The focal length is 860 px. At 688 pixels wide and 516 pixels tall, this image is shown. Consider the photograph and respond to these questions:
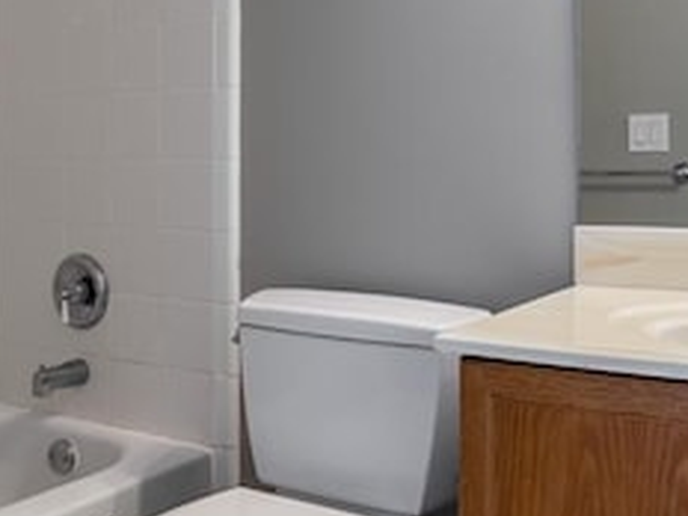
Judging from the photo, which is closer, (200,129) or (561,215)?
(561,215)

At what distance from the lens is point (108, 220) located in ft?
6.83

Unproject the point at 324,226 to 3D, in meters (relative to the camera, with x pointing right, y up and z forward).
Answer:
(-0.04, 0.07, 1.81)

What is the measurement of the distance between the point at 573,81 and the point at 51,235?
4.45ft

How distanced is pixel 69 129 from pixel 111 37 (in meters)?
0.26

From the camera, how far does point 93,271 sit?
82.6 inches

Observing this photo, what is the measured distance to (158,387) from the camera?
2.05 meters

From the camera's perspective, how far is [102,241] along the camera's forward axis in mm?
2098

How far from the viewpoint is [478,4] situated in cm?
160

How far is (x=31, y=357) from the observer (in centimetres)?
227

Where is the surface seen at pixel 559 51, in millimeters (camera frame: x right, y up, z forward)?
(393, 381, 1536)

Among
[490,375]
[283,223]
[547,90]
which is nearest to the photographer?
[490,375]

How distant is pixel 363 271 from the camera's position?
1.77 metres

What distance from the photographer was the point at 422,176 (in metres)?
1.69

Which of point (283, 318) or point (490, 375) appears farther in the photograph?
point (283, 318)

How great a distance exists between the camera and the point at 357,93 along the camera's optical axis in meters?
1.74

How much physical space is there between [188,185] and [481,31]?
758 mm

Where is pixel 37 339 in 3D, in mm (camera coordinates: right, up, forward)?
(-790, -200, 2250)

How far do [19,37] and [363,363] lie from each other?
4.41 feet

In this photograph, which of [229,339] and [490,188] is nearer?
[490,188]

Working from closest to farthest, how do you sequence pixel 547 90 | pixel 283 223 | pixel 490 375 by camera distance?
pixel 490 375, pixel 547 90, pixel 283 223

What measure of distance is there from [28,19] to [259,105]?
2.49 ft

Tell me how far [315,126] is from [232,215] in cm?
29
